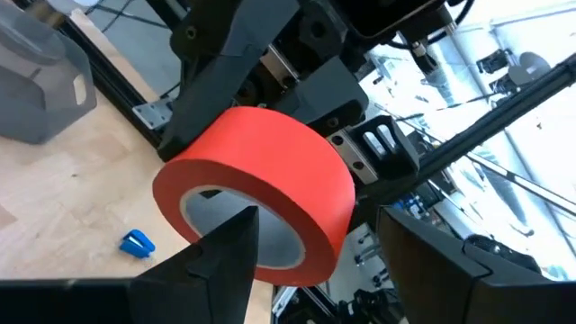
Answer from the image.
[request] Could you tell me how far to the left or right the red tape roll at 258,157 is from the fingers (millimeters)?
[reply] left: 18mm
